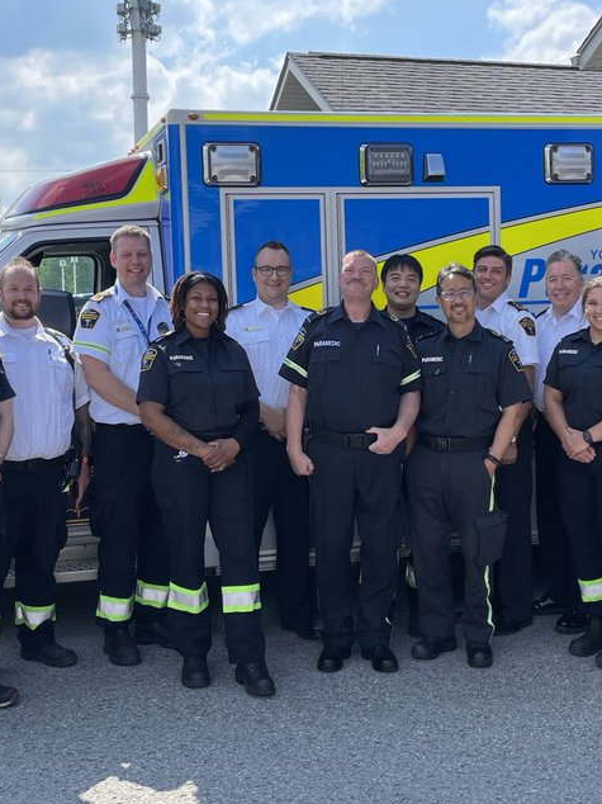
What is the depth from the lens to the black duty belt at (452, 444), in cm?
443.4
